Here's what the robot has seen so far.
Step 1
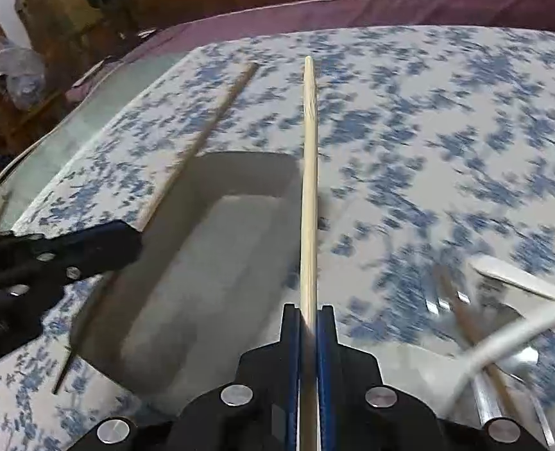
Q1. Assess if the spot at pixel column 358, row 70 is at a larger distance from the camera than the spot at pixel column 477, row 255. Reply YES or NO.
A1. YES

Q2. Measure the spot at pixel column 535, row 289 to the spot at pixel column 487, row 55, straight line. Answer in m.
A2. 0.344 metres

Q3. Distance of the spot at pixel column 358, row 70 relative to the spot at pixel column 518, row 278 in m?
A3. 0.354 metres

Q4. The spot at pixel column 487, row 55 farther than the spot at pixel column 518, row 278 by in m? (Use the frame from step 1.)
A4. 0.195 metres

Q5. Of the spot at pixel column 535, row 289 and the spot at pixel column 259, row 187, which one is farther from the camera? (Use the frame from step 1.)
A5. the spot at pixel column 259, row 187

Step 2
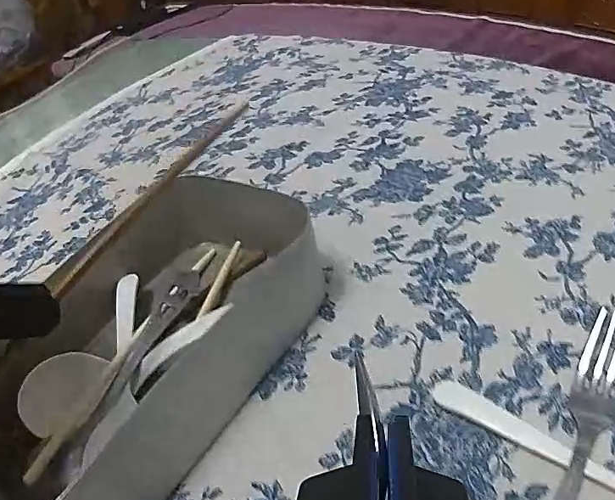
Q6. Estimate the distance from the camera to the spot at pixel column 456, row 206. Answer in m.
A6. 0.339 metres

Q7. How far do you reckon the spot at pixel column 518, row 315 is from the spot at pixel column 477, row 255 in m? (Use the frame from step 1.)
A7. 0.055 metres

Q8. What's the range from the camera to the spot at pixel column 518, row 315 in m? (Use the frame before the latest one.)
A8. 0.209 metres

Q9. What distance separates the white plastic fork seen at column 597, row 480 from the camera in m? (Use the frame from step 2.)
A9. 0.175 metres

